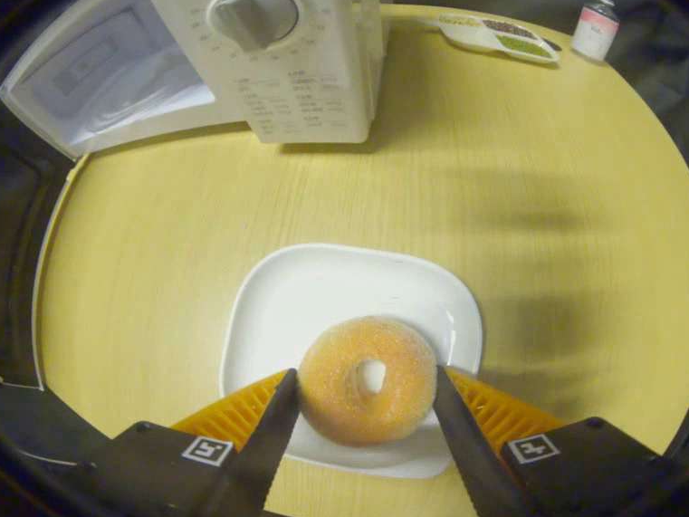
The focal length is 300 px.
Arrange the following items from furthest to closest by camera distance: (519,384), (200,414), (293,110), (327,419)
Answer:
(293,110)
(519,384)
(327,419)
(200,414)

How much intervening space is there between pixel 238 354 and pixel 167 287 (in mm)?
89

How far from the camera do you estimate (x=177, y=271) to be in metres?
0.200

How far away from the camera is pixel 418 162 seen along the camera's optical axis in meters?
0.192

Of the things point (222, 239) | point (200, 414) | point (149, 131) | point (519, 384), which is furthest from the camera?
point (149, 131)

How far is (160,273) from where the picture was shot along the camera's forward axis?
0.203m

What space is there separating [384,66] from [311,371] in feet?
1.006

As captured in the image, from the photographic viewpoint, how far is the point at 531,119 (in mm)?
189

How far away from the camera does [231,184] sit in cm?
21.5

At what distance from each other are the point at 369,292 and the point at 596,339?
0.164 metres

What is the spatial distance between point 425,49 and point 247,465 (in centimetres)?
40.4

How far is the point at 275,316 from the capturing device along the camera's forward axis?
0.175 metres

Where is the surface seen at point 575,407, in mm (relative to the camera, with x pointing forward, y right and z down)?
(122, 153, 116)

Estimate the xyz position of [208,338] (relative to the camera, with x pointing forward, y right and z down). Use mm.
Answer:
(181, -97, 63)

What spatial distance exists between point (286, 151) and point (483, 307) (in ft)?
0.636

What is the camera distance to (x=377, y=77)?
0.630ft

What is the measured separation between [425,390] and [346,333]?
5.1cm

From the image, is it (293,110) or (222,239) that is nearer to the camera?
(293,110)

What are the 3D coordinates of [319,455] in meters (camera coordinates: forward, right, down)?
(0.141, -0.019, 0.140)

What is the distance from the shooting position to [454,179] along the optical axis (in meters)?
0.184

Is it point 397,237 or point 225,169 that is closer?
point 397,237

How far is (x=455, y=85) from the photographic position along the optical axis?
0.694 feet
